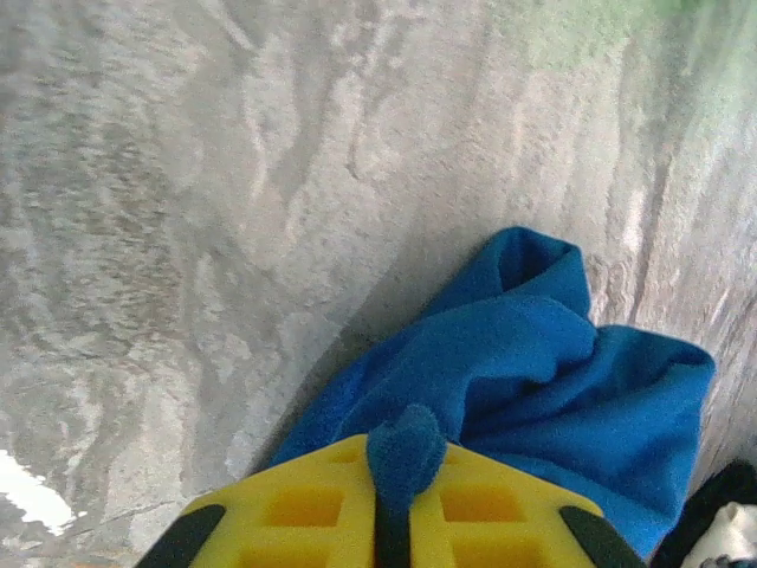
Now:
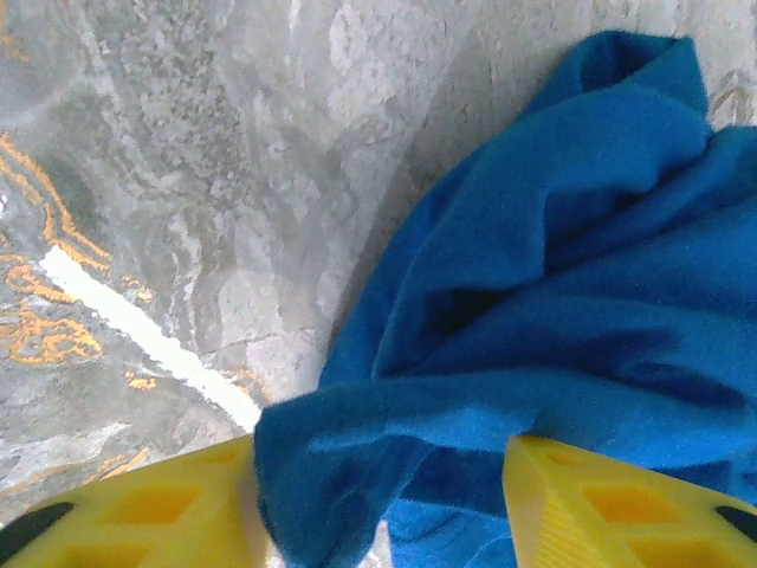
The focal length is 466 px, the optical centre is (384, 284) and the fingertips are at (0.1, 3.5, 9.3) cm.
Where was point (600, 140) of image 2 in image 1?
[514, 339]
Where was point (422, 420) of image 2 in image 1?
out of view
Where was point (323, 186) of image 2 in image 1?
[254, 346]
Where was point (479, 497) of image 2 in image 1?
out of view
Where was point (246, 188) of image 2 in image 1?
[171, 350]
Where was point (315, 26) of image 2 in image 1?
[276, 198]
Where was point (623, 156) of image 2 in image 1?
[532, 354]
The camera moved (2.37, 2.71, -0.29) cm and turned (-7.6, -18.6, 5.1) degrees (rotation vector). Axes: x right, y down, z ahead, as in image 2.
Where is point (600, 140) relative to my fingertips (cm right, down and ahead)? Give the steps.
Same point in image 1: (514, 339)
Lens distortion: small
Corrected for the turn = (514, 339) rotated by (7.6, 18.6, -5.1) degrees = (702, 259)
Shift in y = 259 − 140 = 119 px
Pixels from centre = 259 − 284 = -25 px
Depth = (focal length × move down − pixels from centre × move ahead) ÷ shift = (466 × 2.71 − (-25) × (-0.29)) ÷ 119 = (1262.86 − 7.25) ÷ 119 = 1255.61 ÷ 119 = 10.6 cm
Right of the camera = (x − centre x) × depth ÷ focal length = (600 − 384) × 10.6 ÷ 466 = 4.9 cm
Down from the camera = (y − centre y) × depth ÷ focal length = (140 − 284) × 10.6 ÷ 466 = -3.3 cm
Offset = (right, down, depth) − fingertips = (4.9, -3.3, 10.6) − (0.1, 3.5, 9.3) = (4.8, -6.8, 1.3) cm
Is that point where the fingertips would close? no
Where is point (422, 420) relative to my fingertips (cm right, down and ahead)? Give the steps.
Same point in image 1: out of view, so can't triangulate
Depth ≈ 7.8 cm
Right of the camera = (x − centre x) × depth ÷ focal length = (422 − 384) × 7.8 ÷ 466 = 0.6 cm
Down from the camera = (y − centre y) × depth ÷ focal length = (420 − 284) × 7.8 ÷ 466 = 2.3 cm
Offset = (right, down, depth) − fingertips = (0.6, 2.3, 7.8) − (0.1, 3.5, 9.3) = (0.5, -1.2, -1.5) cm
Is that point where the fingertips would close? maybe
